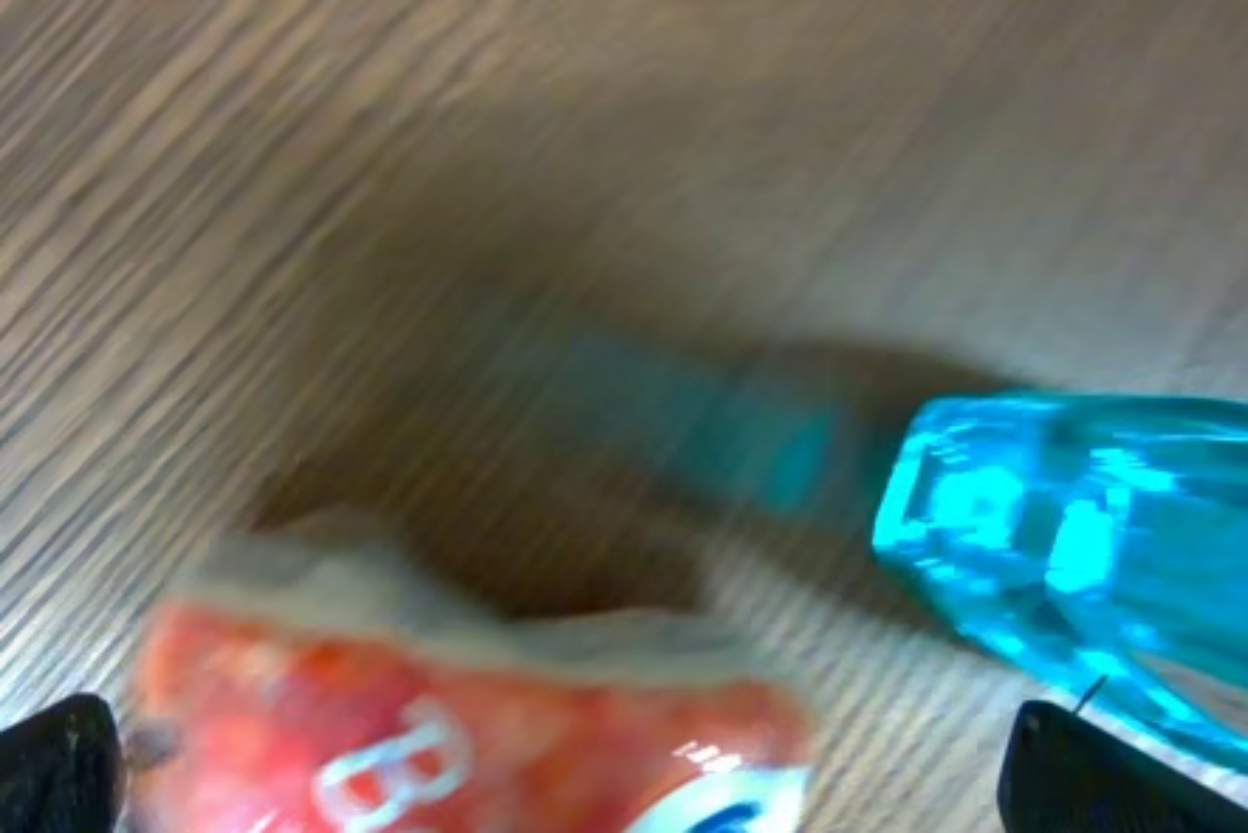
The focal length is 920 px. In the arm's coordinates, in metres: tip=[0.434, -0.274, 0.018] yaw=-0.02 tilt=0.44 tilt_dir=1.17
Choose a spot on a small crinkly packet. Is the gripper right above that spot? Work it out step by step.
Small crinkly packet: pixel (416, 758)
Spot straight below the gripper: (558, 740)
Error right in the picture ≈ -0.015 m
Error up in the picture ≈ -0.001 m
Picture right, in the arm's axes = (cos(yaw), sin(yaw)) = (cos(-0.02), sin(-0.02)) = (1.000, -0.020)
Picture up, in the arm's axes = (-sin(yaw), cos(yaw)) = (0.020, 1.000)
Move = error right · picture right + error up · picture up = -0.015 · (1.000, -0.020) + (-0.001) · (0.020, 1.000) = (-0.015, -0.001) m
Target = tip + move = (0.434, -0.274) + (-0.015, -0.001) = (0.419, -0.275) m
Length of the move = √((-0.015)² + (-0.001)²) = 0.015 m
Lined up (within 0.02 m)? 0.015 < 0.02, so yes
